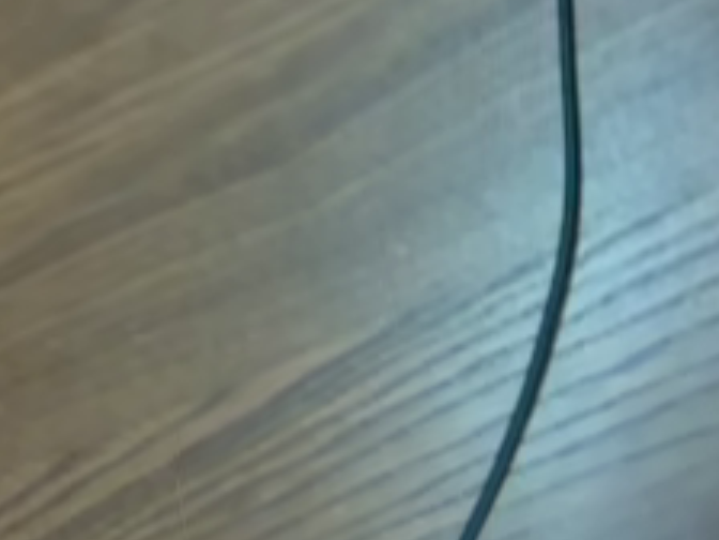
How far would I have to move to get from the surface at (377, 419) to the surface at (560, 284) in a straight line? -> Roughly 8 cm
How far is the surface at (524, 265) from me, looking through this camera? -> Roughly 38 cm
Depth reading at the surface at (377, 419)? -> Roughly 39 cm
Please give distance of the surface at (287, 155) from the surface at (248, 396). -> Roughly 10 cm
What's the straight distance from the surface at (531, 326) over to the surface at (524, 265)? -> Roughly 2 cm
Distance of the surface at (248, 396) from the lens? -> Roughly 41 cm
